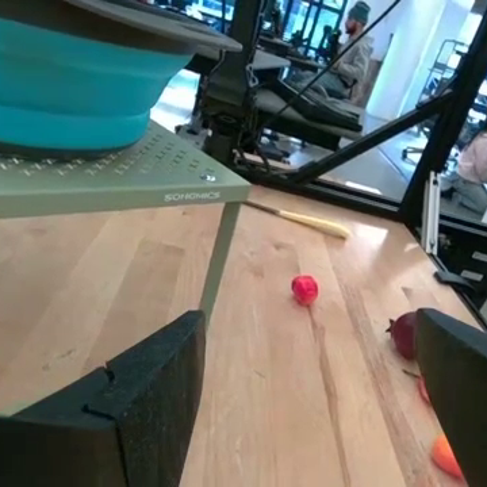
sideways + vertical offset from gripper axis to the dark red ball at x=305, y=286 Move 2.9 centimeters to the right and 14.1 centimeters down.
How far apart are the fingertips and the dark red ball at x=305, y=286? Close to 35.6 centimeters.
